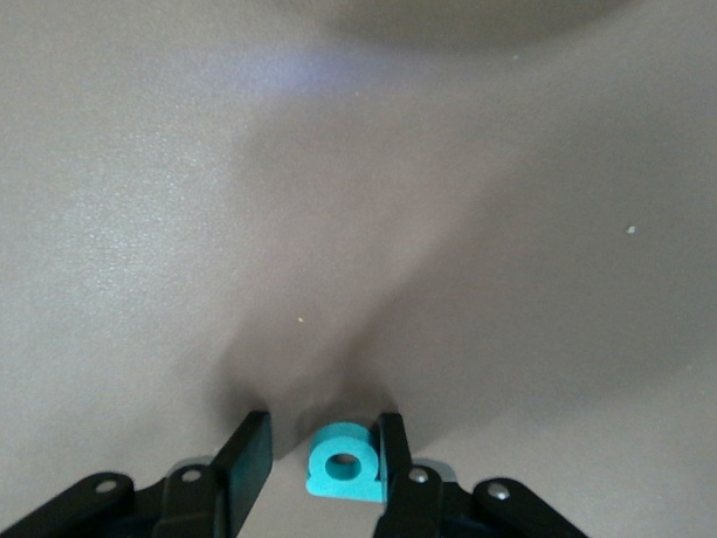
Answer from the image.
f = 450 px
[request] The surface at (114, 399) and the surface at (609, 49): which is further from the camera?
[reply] the surface at (114, 399)
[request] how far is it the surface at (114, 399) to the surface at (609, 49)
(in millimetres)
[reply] 187 millimeters
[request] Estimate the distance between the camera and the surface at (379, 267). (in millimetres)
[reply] 142 millimeters
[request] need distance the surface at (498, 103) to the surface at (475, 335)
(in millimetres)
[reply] 72 millimeters
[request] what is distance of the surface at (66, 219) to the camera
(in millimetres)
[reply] 135 millimeters
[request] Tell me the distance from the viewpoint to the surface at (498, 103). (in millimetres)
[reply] 131 millimeters
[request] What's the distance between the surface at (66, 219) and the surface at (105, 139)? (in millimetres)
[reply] 27 millimeters
